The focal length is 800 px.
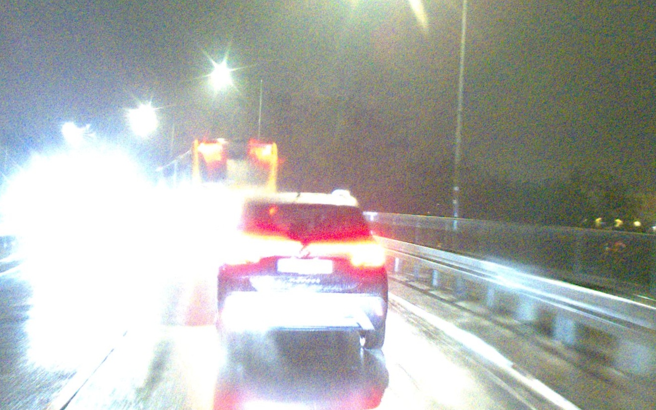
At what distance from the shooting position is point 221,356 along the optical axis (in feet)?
22.8

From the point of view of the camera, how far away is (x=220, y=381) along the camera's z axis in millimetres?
6859

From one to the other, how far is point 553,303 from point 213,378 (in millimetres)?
3385

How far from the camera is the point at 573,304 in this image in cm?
740

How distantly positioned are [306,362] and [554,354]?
2324 millimetres

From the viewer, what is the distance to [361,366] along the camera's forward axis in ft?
23.2

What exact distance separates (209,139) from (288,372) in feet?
51.7

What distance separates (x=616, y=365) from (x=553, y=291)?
110cm

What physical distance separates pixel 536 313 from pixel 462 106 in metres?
13.1

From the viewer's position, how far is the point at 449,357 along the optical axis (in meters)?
7.69

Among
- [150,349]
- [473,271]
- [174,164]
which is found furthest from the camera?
[174,164]

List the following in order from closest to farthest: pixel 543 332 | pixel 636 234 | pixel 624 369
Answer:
pixel 624 369 < pixel 543 332 < pixel 636 234

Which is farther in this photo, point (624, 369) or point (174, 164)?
point (174, 164)

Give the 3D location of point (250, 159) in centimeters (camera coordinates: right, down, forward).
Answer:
(-218, -123, 2254)

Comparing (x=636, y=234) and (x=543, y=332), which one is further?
(x=636, y=234)

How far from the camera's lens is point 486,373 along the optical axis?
7.01 meters

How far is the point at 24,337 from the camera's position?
8.65 m

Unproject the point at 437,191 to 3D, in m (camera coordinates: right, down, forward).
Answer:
(6.93, -0.80, 50.71)

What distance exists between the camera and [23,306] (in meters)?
10.9

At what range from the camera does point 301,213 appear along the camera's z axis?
7048mm

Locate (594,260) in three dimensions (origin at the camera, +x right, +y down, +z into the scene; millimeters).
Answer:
(4536, 906, 13666)

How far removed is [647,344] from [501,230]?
1183cm

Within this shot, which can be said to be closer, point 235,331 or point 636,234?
point 235,331
